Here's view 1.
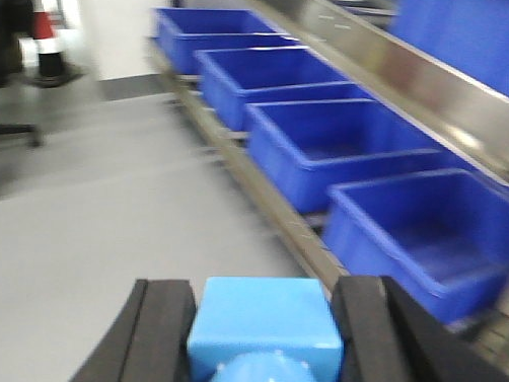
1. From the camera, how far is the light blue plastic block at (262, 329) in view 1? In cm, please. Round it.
10 cm.
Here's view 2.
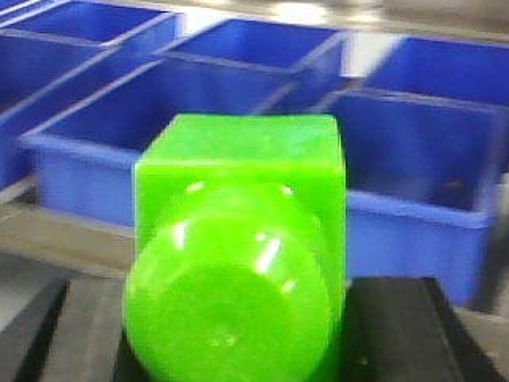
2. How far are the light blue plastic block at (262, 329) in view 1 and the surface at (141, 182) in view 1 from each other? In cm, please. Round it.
193 cm.
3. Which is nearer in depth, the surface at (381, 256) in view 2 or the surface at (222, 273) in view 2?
The surface at (222, 273) in view 2.
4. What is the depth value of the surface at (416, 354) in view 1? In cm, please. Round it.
9 cm.
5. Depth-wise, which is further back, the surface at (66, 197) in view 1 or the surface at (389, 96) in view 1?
The surface at (66, 197) in view 1.
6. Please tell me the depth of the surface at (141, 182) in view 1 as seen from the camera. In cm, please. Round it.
198 cm.
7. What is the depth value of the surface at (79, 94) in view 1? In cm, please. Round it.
254 cm.
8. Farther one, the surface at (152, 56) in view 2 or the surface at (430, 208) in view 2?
The surface at (152, 56) in view 2.
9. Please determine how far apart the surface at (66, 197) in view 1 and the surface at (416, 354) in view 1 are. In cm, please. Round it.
194 cm.
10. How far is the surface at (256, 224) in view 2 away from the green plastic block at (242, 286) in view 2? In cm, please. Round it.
1 cm.
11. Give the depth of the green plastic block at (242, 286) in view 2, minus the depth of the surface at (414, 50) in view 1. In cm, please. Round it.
-72 cm.
